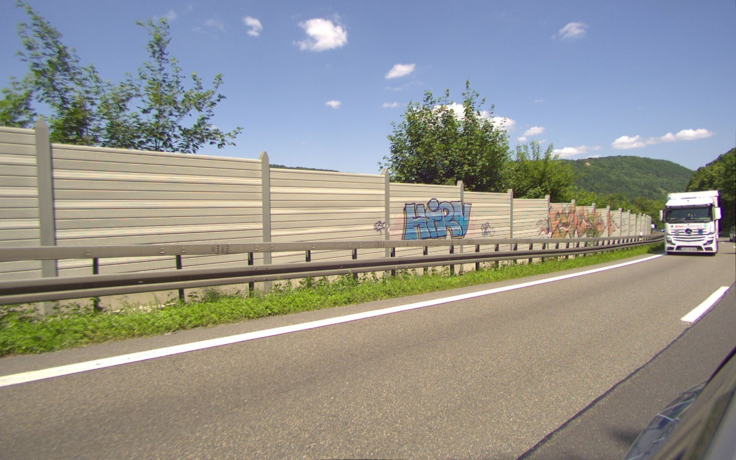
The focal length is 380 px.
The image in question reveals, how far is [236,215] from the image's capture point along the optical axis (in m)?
8.59

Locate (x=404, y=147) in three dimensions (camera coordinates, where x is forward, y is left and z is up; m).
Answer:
(17.16, -1.88, 3.41)

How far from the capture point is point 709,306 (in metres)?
7.40

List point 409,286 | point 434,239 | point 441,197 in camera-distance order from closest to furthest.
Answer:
point 409,286 → point 434,239 → point 441,197

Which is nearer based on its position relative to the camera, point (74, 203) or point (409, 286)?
point (74, 203)

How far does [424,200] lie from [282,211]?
5.30 m

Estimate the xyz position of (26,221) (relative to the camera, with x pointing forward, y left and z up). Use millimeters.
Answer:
(6301, 5572, 70)

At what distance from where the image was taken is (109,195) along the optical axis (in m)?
7.02

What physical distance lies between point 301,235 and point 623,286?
858 centimetres

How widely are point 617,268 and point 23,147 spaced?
1801 cm

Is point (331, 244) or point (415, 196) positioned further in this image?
point (415, 196)

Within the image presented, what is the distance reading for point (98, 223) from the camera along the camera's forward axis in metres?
6.95

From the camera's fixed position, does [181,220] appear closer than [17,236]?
No

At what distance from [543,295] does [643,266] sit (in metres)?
10.0

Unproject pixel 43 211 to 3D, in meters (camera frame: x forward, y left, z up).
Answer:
(6.41, 5.38, 0.22)

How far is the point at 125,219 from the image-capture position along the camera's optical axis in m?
7.20

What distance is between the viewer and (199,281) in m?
6.52

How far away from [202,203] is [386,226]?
5.44 metres

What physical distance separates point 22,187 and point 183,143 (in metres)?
4.45

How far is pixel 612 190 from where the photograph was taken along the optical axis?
37.1m

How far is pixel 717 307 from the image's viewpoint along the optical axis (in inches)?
284

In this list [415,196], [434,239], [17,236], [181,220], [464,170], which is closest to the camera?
[17,236]

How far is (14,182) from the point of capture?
20.2 ft
